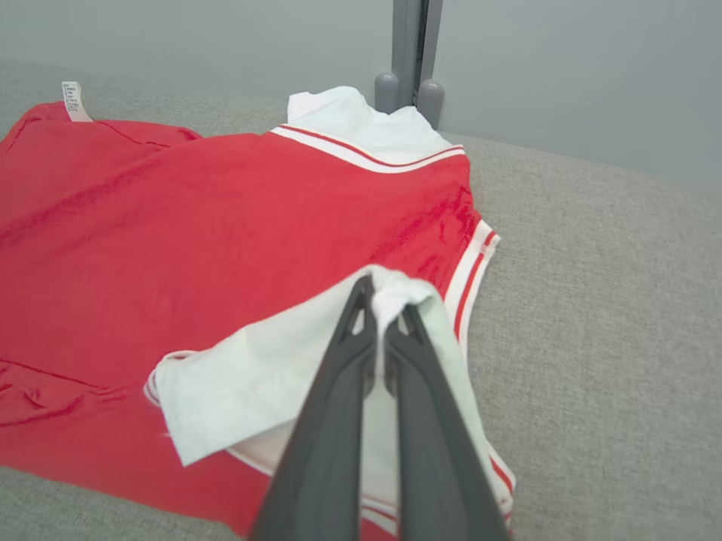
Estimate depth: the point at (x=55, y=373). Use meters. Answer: roughly 0.202 meters
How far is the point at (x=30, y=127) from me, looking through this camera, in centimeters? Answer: roughly 31.9 centimeters
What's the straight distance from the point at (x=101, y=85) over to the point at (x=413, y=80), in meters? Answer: roughly 0.401 meters
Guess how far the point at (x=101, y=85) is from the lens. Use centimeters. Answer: roughly 36.5 centimeters
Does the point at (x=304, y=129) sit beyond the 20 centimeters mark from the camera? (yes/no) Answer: yes
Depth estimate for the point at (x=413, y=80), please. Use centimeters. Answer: roughly 55.5 centimeters
